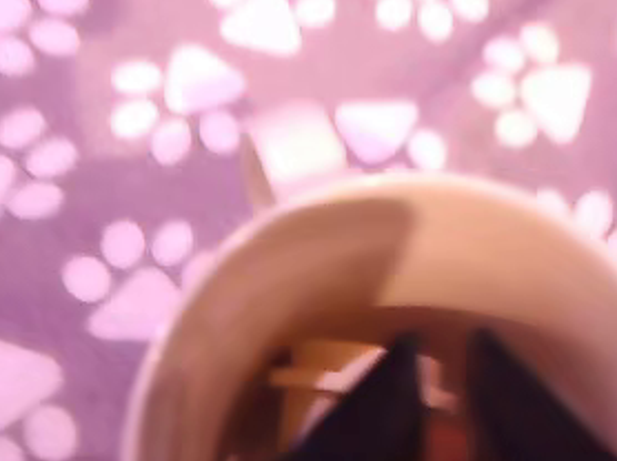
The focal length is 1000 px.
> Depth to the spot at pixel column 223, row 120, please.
About 24.6cm.
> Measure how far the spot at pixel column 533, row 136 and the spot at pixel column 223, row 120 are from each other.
About 7.7cm.
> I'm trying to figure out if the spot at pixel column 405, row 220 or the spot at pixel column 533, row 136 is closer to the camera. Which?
The spot at pixel column 405, row 220.
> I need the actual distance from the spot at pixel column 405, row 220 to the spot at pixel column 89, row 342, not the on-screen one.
About 9.1cm.
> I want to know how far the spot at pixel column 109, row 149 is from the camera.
About 24.2cm.
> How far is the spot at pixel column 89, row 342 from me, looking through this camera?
About 22.5cm.
